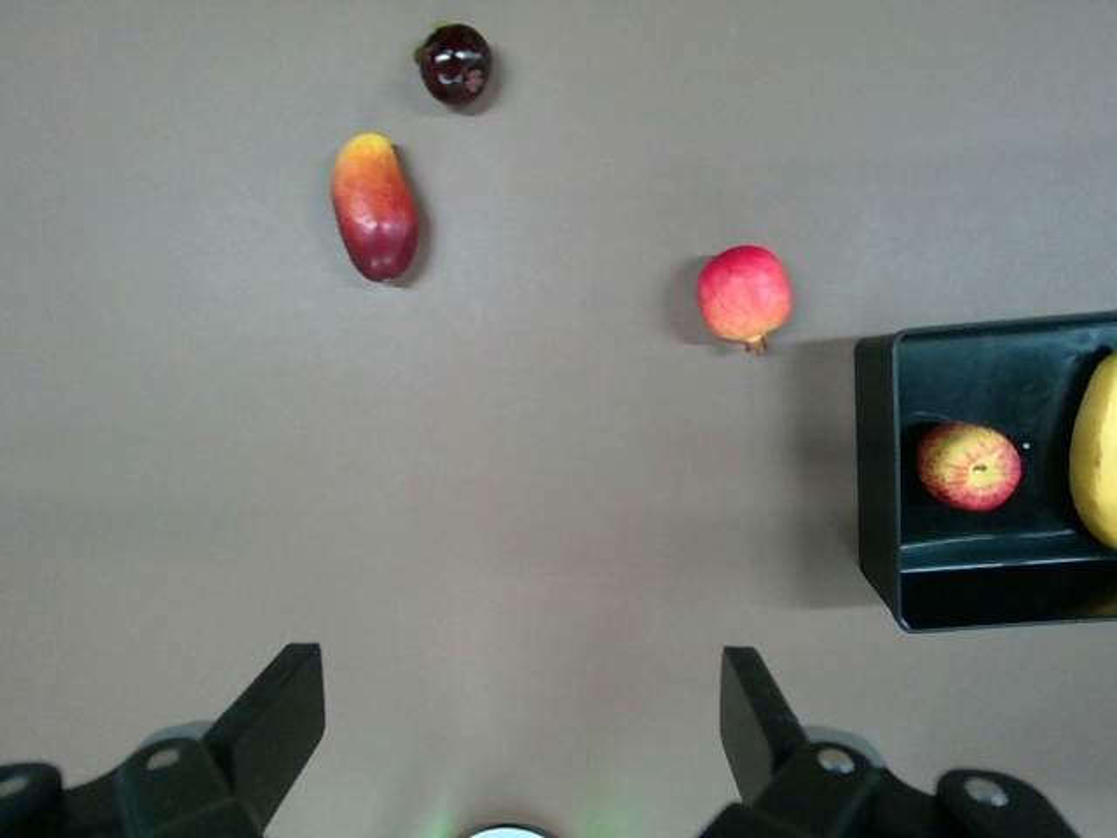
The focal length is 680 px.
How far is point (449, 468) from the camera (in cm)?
63.7
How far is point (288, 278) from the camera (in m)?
0.619
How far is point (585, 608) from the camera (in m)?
0.650
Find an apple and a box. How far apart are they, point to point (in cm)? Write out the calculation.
Apple: at (967, 461), depth ≈ 54.7 cm
Box: at (1018, 563), depth ≈ 62.4 cm
Gap in the image plane ≈ 13.6 cm
Depth gap = 62.4 − 54.7 = 7.7 cm
Total distance = √(gap in the image plane² + depth gap²) = √(13.6² + 7.7²) = 15.6 cm
